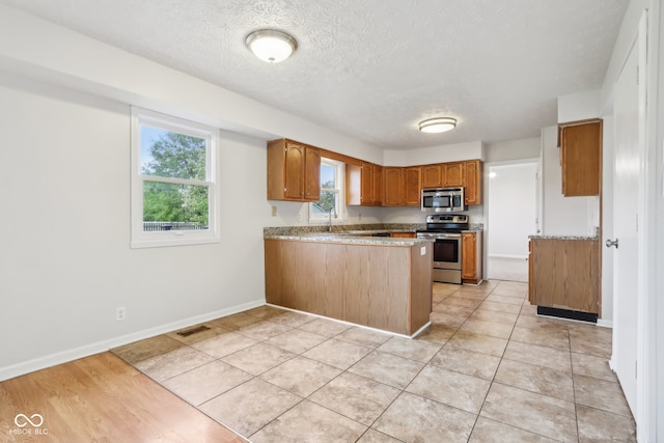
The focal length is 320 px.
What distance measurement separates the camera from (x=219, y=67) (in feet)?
9.48

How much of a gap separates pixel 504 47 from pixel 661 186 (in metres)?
1.68

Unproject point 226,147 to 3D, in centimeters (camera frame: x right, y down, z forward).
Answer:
(-126, -88, 382)

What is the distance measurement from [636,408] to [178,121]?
164 inches

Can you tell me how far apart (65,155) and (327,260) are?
2.56 m

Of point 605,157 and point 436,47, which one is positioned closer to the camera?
point 436,47

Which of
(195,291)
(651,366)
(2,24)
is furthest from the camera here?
(195,291)

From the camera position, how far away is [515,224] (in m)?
9.01

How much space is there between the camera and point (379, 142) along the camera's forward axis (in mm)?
5805

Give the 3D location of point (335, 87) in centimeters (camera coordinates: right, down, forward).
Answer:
(4, -139, 333)

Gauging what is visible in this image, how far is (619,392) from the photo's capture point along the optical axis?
2.07 metres

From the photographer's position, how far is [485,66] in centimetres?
284

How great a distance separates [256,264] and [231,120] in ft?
5.99

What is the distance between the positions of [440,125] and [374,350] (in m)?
3.05

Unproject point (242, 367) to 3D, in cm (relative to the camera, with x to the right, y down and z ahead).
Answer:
(-70, 113, 248)

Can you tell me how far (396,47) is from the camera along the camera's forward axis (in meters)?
2.52

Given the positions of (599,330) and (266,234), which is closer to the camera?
(599,330)

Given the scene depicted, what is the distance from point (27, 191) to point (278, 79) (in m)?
2.23

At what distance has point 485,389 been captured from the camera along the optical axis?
2143 millimetres

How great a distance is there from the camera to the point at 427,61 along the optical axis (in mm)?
2754

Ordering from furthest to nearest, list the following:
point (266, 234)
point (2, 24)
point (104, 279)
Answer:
point (266, 234)
point (104, 279)
point (2, 24)

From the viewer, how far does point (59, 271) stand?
8.38 ft

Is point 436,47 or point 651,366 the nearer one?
point 651,366
